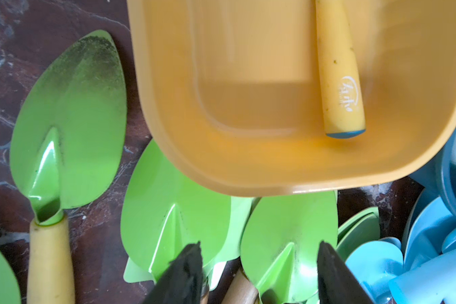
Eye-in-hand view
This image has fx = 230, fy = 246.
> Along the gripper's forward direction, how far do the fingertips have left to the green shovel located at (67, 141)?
around 2.0 inches
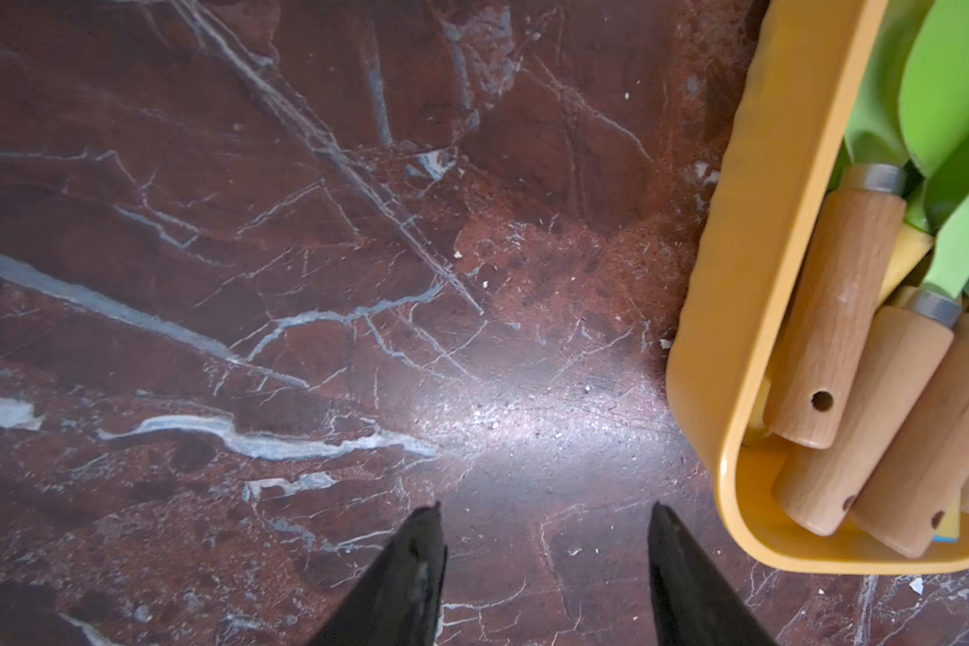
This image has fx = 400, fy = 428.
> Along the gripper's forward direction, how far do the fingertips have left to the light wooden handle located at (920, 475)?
around 1.2 inches
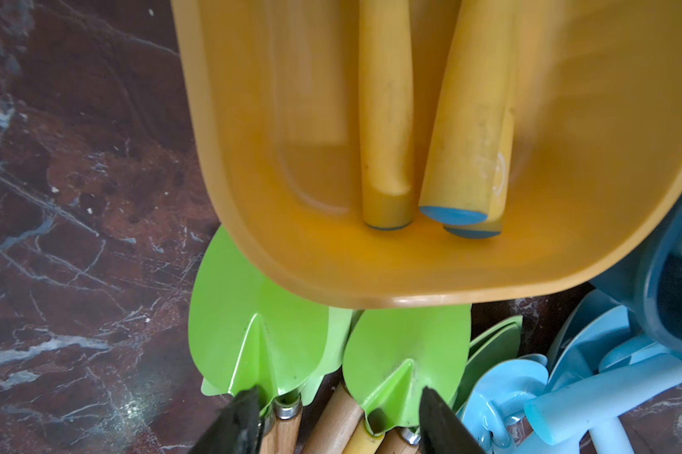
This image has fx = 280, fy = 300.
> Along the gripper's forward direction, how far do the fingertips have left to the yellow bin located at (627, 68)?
around 2.6 inches
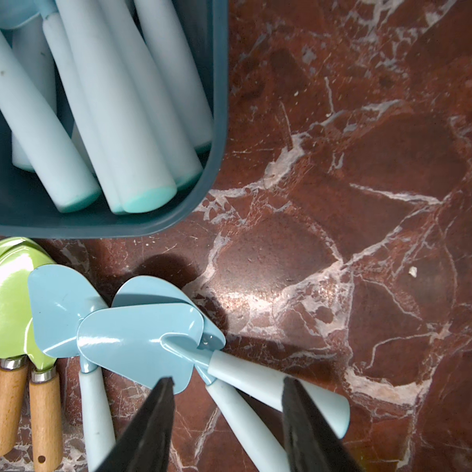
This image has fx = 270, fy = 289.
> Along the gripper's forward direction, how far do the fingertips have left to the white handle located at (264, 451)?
around 2.1 inches
